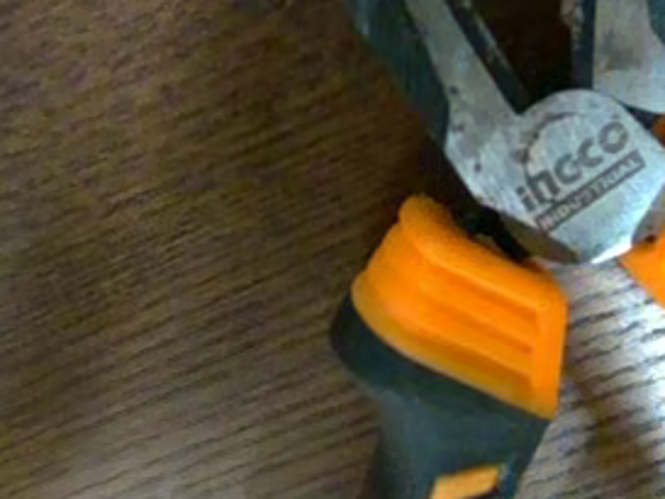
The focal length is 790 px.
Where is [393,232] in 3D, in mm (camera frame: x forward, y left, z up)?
(77, -6, 2)

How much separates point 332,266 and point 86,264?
0.089 feet

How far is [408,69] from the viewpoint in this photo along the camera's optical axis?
2.72 inches

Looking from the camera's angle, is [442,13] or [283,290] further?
[283,290]

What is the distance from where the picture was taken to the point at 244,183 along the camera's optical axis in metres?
0.086

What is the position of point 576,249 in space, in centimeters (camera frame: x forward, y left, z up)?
(7.2, -2.2, 0.0)

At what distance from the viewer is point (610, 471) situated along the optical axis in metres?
0.099

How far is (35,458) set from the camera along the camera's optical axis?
0.312 ft

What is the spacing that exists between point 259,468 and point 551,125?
55 mm

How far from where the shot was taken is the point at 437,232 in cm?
7.3

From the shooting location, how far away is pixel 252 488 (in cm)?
9.8

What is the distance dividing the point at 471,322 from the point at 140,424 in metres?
0.045

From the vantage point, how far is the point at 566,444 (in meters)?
0.098

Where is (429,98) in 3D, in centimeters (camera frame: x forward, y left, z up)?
(6.9, -0.8, 1.3)

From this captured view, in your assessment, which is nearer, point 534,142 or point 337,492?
point 534,142

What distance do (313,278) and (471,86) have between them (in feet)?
0.101

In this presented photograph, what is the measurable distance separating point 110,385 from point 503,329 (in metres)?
0.048

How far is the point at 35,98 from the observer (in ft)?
0.269

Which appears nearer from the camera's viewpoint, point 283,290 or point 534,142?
point 534,142

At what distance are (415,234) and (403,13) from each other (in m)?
0.019

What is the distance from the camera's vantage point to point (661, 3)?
0.068m
